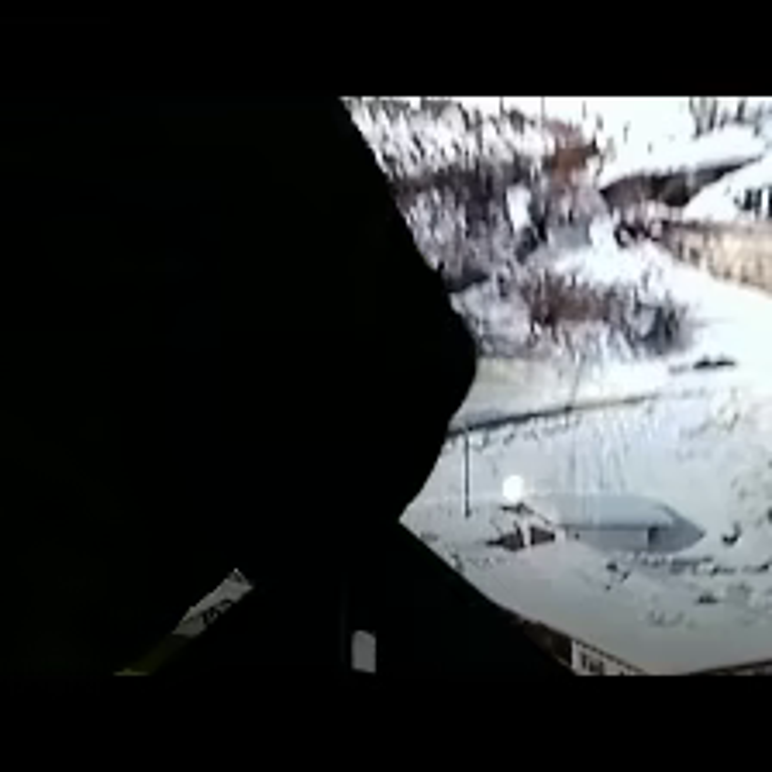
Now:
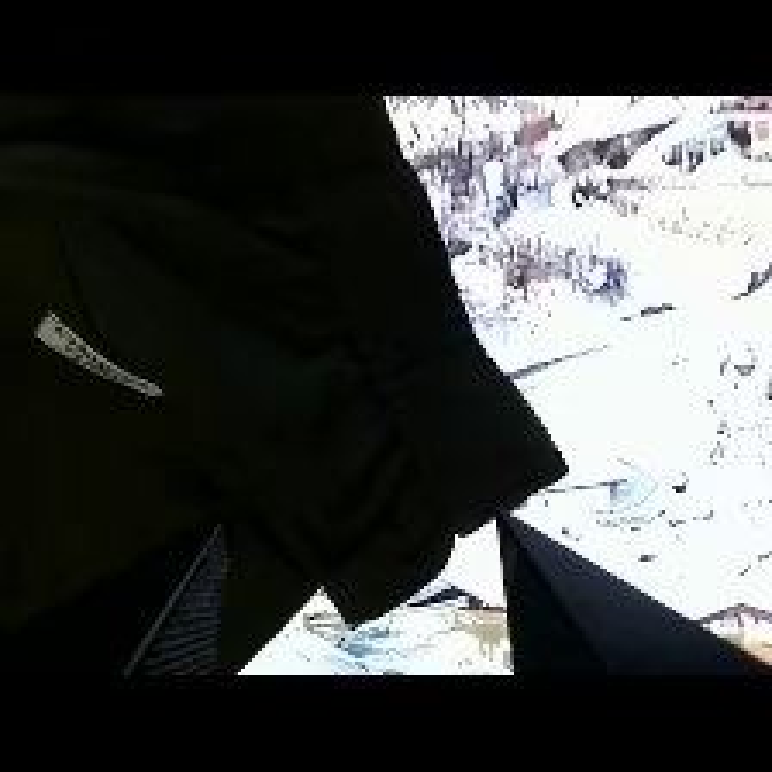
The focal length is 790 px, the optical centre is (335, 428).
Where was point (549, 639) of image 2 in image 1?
on the gripper
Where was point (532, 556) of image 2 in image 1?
on the gripper
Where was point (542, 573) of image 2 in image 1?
on the gripper
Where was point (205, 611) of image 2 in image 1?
on the gripper
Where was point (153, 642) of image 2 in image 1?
on the gripper
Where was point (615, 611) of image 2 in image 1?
on the gripper
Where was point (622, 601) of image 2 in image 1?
on the gripper
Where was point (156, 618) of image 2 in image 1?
on the gripper
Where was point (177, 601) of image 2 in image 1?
on the gripper
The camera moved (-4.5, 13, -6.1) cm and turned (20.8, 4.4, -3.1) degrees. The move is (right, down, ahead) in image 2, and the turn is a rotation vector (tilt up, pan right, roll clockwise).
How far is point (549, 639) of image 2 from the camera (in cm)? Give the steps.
Same point in image 1: it moves with the camera, so can't triangulate
Depth ≈ 13.4 cm
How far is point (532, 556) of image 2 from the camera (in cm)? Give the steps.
Same point in image 1: it moves with the camera, so can't triangulate
Depth ≈ 14.2 cm
